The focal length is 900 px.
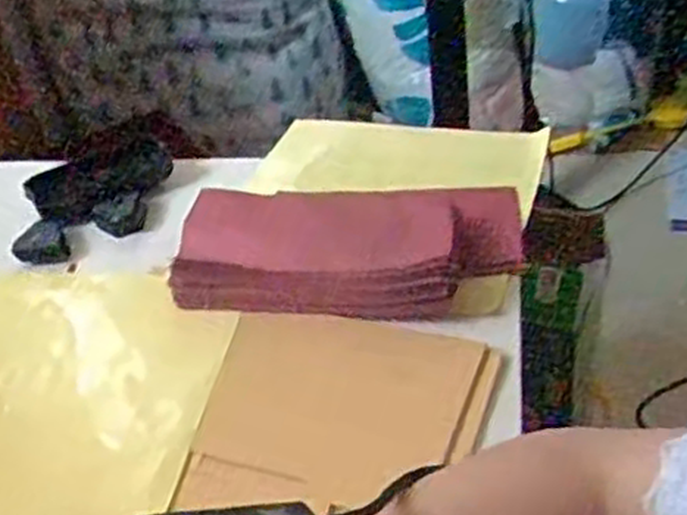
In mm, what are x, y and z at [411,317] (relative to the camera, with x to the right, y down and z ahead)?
(42, 37, 559)

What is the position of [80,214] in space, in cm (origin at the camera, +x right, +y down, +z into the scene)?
(-20.4, -3.4, 69.5)

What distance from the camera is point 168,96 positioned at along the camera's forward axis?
1.560 m

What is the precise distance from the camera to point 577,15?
1.584 m

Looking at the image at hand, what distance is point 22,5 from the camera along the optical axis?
4.623 feet

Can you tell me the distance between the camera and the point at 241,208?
2.093ft

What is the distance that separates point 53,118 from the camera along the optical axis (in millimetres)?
1537

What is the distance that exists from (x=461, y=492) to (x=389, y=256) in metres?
0.213

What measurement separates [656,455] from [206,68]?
126.4cm

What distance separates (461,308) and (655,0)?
1241 mm

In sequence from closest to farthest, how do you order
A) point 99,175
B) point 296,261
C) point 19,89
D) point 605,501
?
point 605,501 → point 296,261 → point 99,175 → point 19,89

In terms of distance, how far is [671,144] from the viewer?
62.62 inches

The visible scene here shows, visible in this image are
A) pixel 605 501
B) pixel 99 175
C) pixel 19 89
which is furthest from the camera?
pixel 19 89

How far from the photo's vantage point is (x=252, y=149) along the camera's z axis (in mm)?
1667

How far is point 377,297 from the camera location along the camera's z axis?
0.561 metres

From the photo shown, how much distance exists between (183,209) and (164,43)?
0.900 metres

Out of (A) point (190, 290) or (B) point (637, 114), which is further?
(B) point (637, 114)

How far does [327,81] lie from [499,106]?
32.0 centimetres

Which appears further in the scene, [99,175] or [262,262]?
[99,175]

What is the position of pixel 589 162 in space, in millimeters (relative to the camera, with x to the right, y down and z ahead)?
(434, -168, 1581)

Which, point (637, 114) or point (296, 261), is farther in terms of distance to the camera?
point (637, 114)

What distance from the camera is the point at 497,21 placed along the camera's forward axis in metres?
1.539

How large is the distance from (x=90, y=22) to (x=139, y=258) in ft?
3.004
